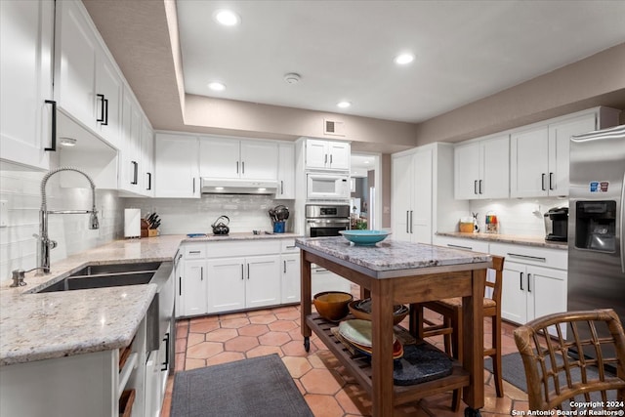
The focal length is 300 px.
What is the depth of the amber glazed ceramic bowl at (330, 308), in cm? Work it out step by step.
Edges: (312, 300), (352, 300)
Actual span ≈ 31.7 cm
Apparent span = 352 - 312 = 40 px
Distance from the camera = focal length * actual span / apparent span = 300 * 31.7 / 40 = 237.8 cm
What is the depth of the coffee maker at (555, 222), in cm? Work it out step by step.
Edges: (556, 207), (556, 241)
Actual span ≈ 35.0 cm
Apparent span = 241 - 207 = 34 px
Distance from the camera = focal length * actual span / apparent span = 300 * 35.0 / 34 = 308.8 cm
